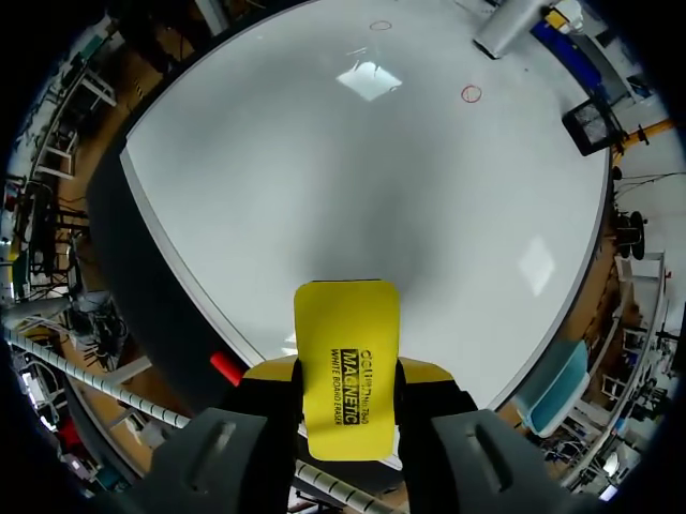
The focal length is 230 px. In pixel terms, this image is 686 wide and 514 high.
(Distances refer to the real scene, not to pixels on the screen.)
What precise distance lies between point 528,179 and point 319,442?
0.29 m

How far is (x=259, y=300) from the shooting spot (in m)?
0.17

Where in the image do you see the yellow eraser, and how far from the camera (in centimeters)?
(345,365), 9.0 centimeters

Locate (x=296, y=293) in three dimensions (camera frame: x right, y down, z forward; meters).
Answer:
(-0.022, 0.014, 0.094)

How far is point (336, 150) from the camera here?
0.17 m

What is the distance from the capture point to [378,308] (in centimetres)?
9.2

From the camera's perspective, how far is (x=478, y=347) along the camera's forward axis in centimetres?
17.3

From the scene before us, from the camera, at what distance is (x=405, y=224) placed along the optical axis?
17.2cm

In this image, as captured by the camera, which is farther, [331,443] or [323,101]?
[323,101]

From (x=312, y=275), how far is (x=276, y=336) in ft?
0.19

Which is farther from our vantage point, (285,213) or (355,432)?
(285,213)

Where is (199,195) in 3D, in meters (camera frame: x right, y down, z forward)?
(-0.137, -0.062, 0.169)

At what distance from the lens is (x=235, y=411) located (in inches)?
2.19

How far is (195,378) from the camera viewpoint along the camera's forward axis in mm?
169

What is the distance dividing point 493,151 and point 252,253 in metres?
0.25

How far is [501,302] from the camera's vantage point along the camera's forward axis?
174mm

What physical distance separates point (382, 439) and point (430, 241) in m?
0.14
